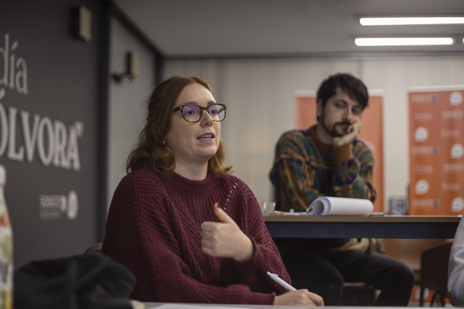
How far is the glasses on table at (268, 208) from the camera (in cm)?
212.1
